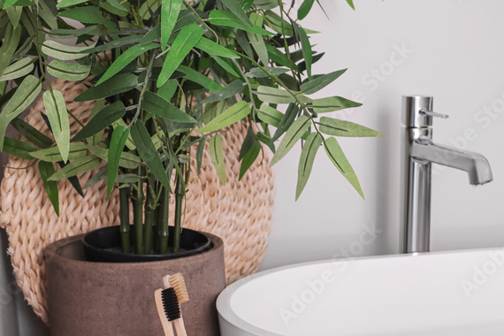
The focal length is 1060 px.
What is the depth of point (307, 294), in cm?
116.2
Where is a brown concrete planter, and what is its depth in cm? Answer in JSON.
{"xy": [122, 325], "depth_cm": 97.1}
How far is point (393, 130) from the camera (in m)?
1.293
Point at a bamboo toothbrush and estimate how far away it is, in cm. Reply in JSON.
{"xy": [183, 334], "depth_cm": 89.4}
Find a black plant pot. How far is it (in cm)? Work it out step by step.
Position in the image: (112, 250)
Edge pixels: (84, 247), (211, 245)
Span in pixels = sqrt((211 - 84)^2 + (247 - 245)^2) = 127 px
True span: about 12.8 cm
Depth = focal length * true span / span in pixels = 1060 * 12.8 / 127 = 106.8 cm
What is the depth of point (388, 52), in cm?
127.1
